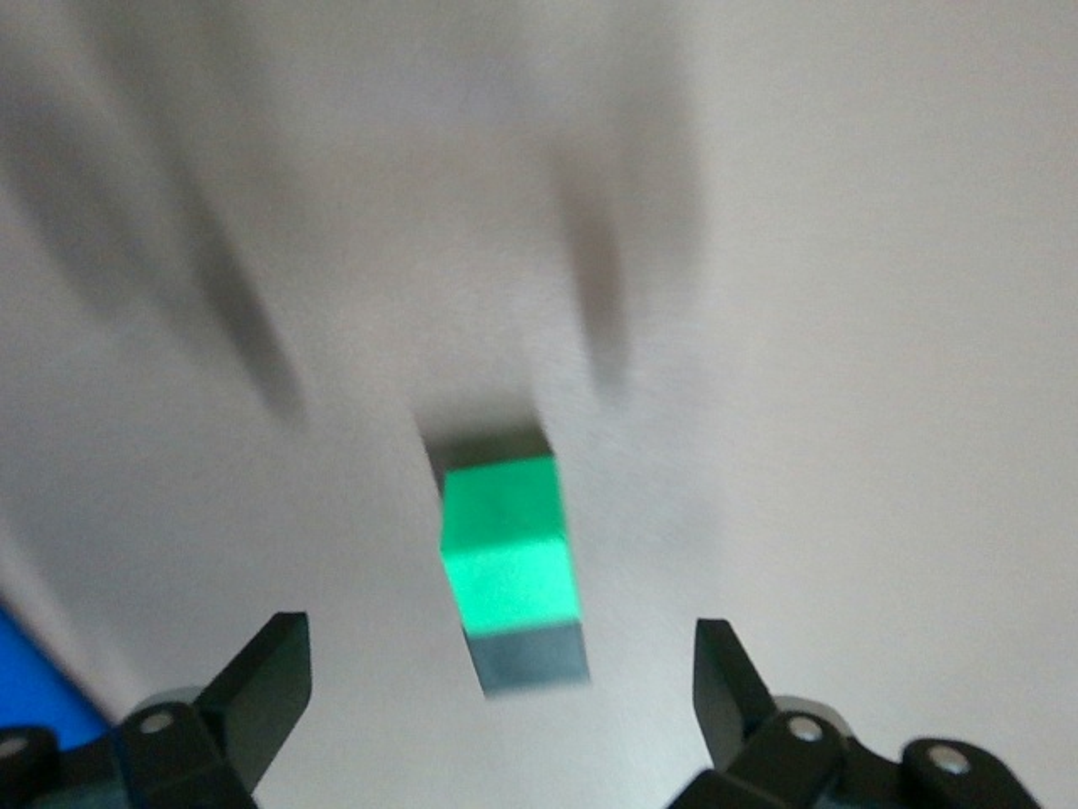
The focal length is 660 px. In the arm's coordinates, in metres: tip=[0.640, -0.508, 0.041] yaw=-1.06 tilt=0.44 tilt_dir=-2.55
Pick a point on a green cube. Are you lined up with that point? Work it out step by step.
Green cube: pixel (507, 560)
Where the gripper would land: (503, 635)
Offset right in the picture ≈ 0.003 m
Offset up in the picture ≈ 0.027 m
Picture right, in the arm's axes = (cos(yaw), sin(yaw)) = (cos(-1.06), sin(-1.06)) = (0.489, -0.872)
Picture up, in the arm's axes = (-sin(yaw), cos(yaw)) = (0.872, 0.489)
Move = offset right * picture right + offset up * picture up = 0.003 * (0.489, -0.872) + 0.027 * (0.872, 0.489) = (0.025, 0.011) m
Goal = tip + move = (0.640, -0.508) + (0.025, 0.011) = (0.665, -0.497) m
Distance to move = sqrt(0.025^2 + 0.011^2) = 0.027 m
Lined up (within 0.02 m)? 0.027 >= 0.02, so no
